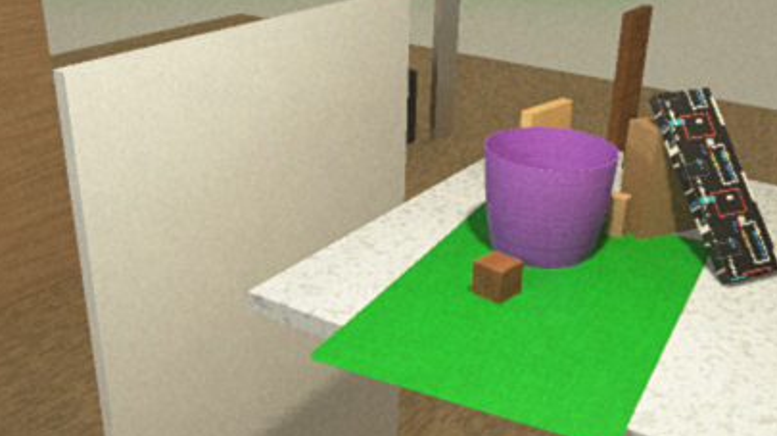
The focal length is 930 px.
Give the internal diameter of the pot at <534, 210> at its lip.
166 millimeters
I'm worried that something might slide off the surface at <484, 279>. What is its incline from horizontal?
89 degrees
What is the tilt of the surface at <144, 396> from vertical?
0 degrees
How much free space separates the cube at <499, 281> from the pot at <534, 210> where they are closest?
52 millimeters
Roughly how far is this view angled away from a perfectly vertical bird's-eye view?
67 degrees
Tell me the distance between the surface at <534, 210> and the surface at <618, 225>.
187 millimeters
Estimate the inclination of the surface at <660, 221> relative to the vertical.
0 degrees
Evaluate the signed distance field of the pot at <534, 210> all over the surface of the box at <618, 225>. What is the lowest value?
27 millimeters
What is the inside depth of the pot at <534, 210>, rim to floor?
135 millimeters
